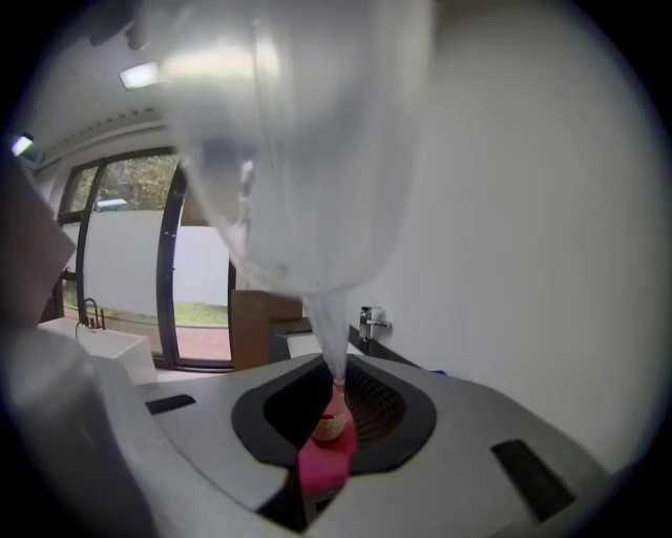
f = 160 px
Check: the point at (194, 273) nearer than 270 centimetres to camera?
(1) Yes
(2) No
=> (1)
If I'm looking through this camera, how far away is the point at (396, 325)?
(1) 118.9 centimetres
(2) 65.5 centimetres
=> (2)
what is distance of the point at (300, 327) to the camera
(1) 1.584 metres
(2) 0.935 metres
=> (2)
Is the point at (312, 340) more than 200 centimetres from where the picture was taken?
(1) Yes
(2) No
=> (2)
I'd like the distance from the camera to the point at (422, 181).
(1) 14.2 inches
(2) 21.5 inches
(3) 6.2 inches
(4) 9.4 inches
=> (2)
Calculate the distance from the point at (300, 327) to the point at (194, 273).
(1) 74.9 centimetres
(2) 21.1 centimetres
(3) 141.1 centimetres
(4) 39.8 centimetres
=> (3)
